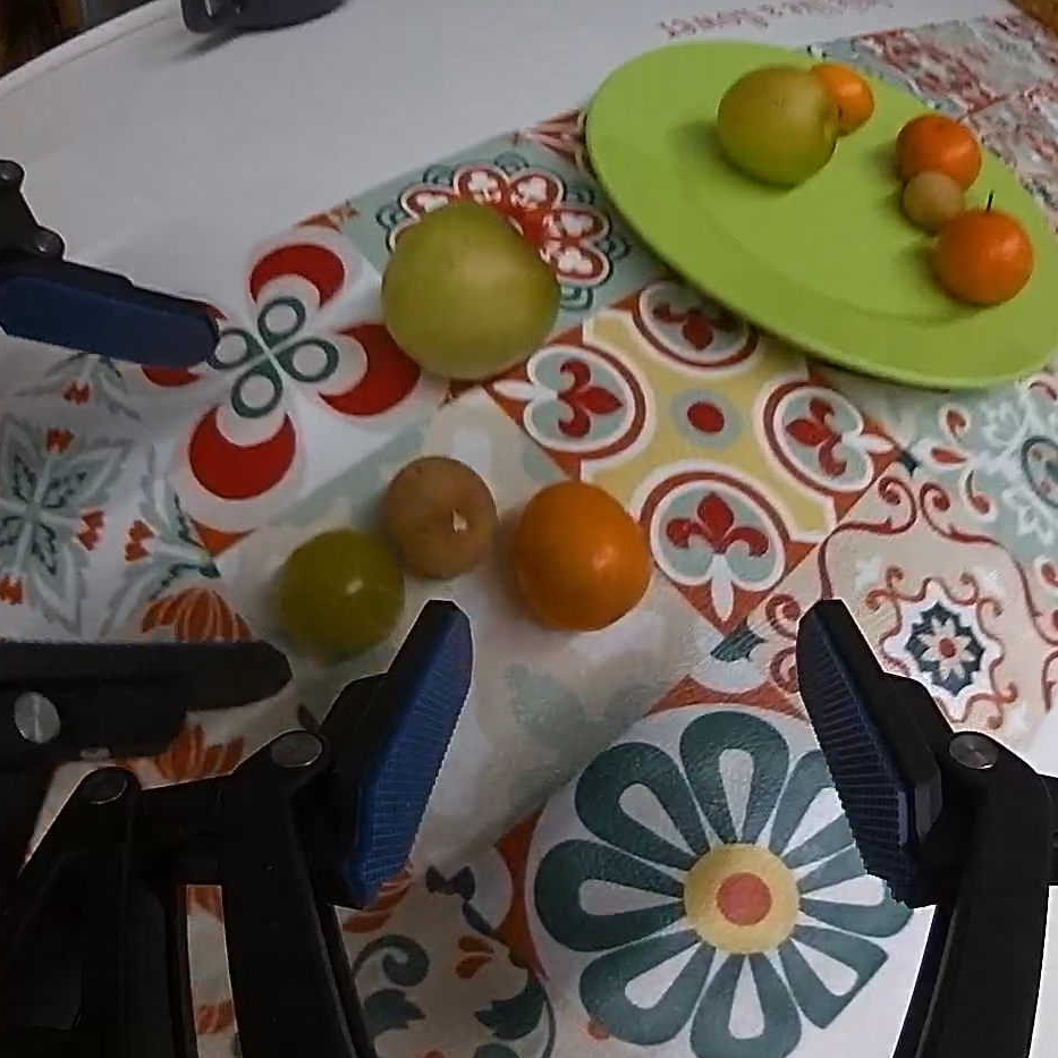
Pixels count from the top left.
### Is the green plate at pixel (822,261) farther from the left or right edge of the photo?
Left

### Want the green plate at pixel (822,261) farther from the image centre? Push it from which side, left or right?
Left

